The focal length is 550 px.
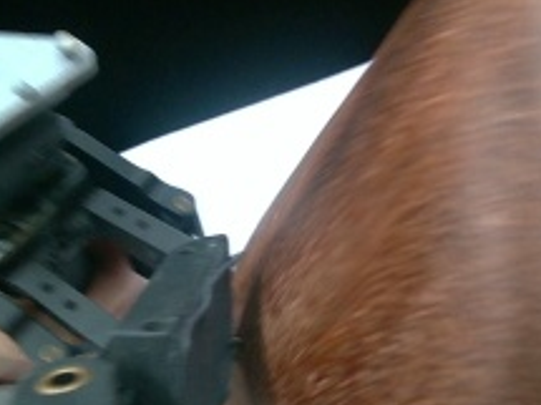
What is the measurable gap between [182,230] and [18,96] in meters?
0.069

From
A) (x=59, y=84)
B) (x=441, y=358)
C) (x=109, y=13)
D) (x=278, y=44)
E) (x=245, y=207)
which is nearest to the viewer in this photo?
(x=441, y=358)

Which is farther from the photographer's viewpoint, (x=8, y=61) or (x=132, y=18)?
(x=132, y=18)

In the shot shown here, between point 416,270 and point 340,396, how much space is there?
0.086ft

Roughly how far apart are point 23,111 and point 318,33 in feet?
3.016

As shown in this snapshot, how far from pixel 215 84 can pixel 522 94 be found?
98.7cm

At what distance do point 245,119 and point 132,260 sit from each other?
300 mm

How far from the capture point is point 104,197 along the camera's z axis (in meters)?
0.201

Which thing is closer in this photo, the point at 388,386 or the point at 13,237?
the point at 388,386

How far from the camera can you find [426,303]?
0.236ft

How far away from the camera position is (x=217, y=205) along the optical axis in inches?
16.14

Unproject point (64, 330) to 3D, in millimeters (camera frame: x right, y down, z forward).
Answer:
(-65, 41, 179)

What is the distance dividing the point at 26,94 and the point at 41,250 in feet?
0.203

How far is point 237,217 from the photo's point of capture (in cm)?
39.1

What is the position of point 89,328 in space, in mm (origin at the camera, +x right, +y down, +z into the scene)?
(-56, 39, 174)

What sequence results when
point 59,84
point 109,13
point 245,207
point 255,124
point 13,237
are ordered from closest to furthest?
point 59,84
point 13,237
point 245,207
point 255,124
point 109,13

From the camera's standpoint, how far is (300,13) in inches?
38.90

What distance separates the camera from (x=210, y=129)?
1.639 ft

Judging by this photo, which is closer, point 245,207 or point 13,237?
point 13,237

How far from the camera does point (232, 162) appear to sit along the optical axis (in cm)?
44.8

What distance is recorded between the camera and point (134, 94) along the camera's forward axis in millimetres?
1004

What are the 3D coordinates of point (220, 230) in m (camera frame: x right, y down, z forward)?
(-0.034, 0.020, 0.386)

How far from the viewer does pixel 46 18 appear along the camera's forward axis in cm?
91.1
